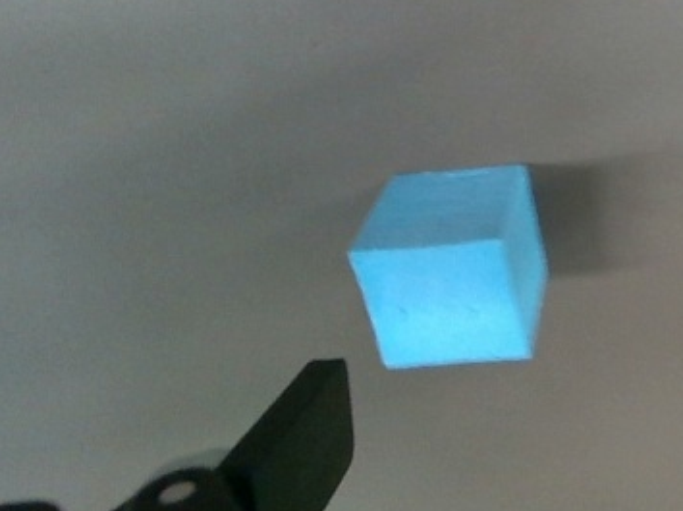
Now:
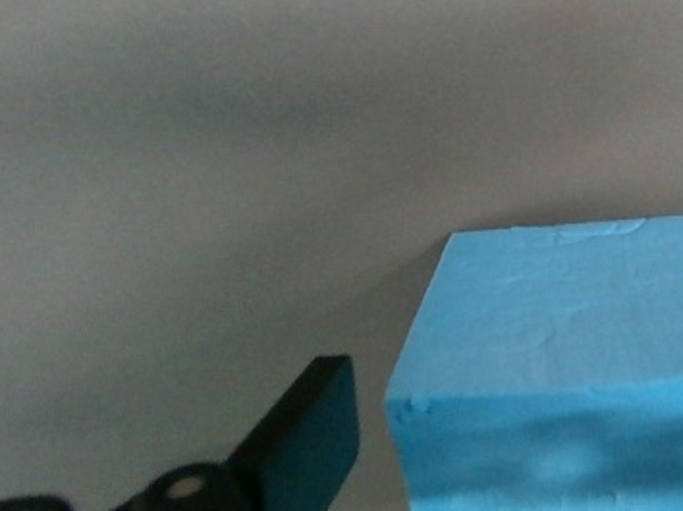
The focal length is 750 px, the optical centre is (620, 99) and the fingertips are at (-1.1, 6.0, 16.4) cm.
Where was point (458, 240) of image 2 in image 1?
[396, 174]
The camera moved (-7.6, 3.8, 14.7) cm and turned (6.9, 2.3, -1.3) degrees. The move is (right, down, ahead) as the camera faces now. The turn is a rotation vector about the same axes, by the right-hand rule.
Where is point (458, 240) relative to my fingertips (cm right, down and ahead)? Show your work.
Same point in image 1: (396, 174)
Lens distortion: small
Without the rotation = (396, 174) rotated by (-6.9, -2.3, 1.3) degrees = (355, 263)
Parallax in x = 355 - 458 = -103 px
Pixels from centre = 355 - 620 = -265 px
Depth = (focal length · move right - pixels from centre · move ahead) / parallax = (750 · (-7.6) - (-265) · 14.7) / (-103) = (-5700 - (-3895.5)) / (-103) = -1804.5 / (-103) = 17.5 cm
Right of the camera = (x - centre x) · depth / focal length = (458 - 620) · 17.5 / 750 = -3.8 cm
Down from the camera = (y - centre y) · depth / focal length = (240 - 99) · 17.5 / 750 = 3.3 cm
From the fingertips = (right, down, depth) - fingertips = (-3.8, 3.3, 17.5) - (-1.1, 6.0, 16.4) = (-2.7, -2.7, 1.1) cm
Between the fingers? no
